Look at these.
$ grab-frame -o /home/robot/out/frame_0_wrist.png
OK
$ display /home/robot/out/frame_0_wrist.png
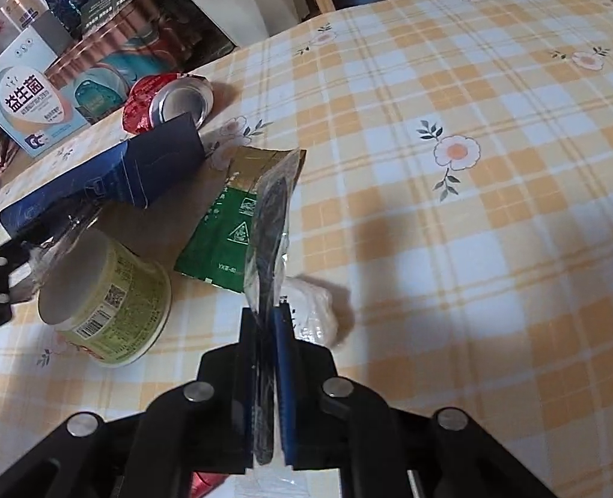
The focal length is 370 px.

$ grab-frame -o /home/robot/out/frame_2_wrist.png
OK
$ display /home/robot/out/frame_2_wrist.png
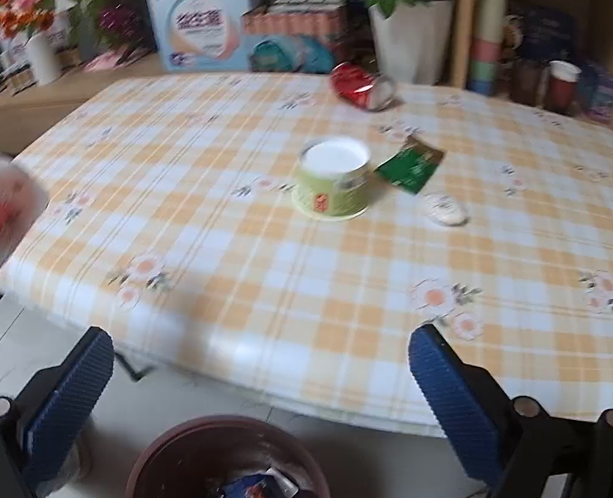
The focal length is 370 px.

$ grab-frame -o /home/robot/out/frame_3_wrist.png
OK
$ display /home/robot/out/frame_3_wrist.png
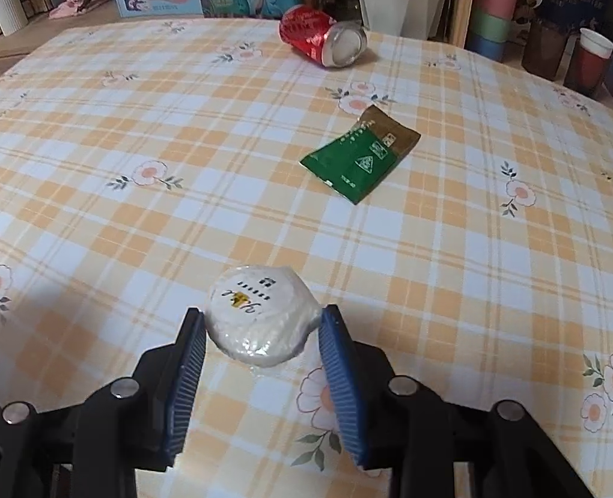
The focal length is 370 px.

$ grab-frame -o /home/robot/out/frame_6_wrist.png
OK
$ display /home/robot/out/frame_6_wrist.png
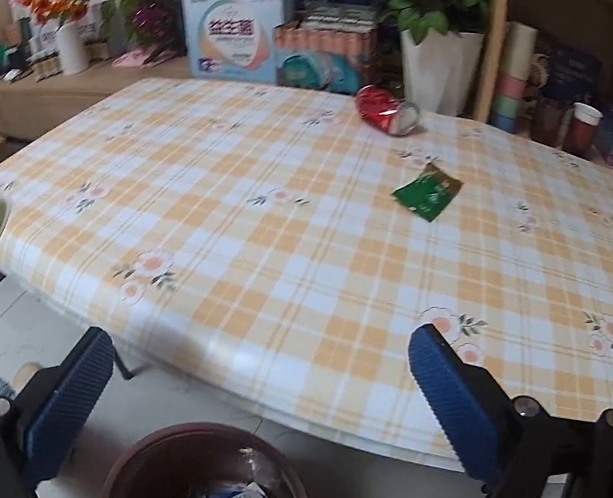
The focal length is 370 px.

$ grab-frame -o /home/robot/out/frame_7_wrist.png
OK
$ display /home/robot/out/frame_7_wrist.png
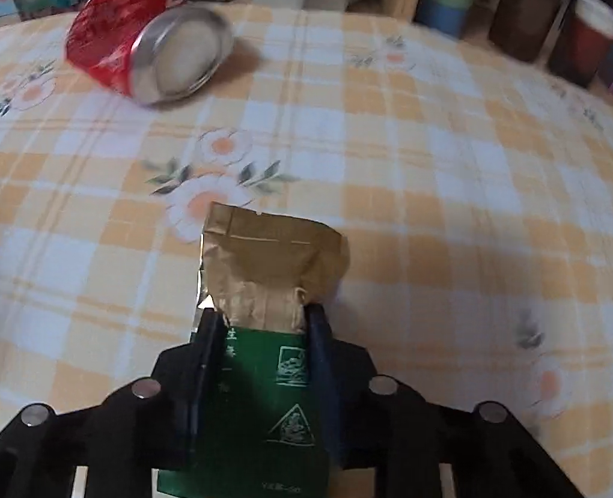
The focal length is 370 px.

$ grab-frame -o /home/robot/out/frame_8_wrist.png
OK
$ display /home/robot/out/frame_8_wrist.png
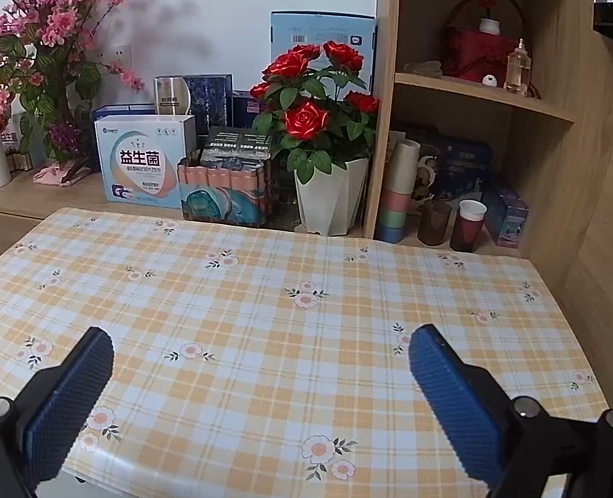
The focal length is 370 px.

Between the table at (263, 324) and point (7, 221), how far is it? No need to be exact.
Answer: about 973 mm
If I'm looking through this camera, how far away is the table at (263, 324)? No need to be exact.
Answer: about 562 mm
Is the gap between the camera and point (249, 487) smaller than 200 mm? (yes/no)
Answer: no
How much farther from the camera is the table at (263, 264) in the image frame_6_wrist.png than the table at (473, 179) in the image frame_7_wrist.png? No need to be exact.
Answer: 156 mm
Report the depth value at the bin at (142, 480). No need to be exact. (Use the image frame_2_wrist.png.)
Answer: about 389 mm
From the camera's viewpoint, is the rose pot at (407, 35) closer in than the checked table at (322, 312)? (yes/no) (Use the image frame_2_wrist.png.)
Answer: no
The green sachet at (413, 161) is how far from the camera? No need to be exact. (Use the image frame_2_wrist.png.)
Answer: about 423 mm
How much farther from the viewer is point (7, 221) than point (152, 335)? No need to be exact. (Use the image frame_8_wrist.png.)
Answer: about 392 mm
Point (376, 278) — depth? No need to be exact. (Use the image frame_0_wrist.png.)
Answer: about 188 mm
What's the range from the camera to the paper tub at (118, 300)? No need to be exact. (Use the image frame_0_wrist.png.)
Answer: about 194 mm
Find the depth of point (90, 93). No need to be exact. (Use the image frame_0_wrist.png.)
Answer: about 474 mm
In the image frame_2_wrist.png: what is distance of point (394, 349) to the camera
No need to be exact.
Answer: about 275 mm
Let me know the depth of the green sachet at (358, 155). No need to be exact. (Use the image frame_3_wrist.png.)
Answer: about 282 mm
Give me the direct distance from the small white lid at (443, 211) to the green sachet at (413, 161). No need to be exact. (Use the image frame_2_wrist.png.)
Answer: about 88 mm
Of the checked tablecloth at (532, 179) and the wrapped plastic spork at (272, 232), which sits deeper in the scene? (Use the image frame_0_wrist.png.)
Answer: the checked tablecloth
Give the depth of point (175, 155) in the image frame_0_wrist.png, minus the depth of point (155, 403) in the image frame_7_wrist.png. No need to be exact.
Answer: 183 mm
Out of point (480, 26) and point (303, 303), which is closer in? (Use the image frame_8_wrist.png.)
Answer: point (303, 303)
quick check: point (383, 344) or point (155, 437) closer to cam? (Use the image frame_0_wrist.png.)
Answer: point (155, 437)
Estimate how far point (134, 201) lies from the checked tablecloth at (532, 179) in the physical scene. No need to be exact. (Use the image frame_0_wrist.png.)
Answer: about 236 mm
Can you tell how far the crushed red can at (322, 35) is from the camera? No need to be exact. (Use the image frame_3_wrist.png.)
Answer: about 350 mm
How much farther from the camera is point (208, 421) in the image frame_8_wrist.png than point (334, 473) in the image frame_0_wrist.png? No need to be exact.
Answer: 263 mm
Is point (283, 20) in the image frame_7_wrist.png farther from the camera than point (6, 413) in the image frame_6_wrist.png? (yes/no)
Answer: yes
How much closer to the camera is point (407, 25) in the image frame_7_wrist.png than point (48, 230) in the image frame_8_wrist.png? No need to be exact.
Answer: 456 mm
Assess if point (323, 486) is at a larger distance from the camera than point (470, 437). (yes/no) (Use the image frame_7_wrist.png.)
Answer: yes
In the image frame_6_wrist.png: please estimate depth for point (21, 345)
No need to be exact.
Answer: about 750 mm
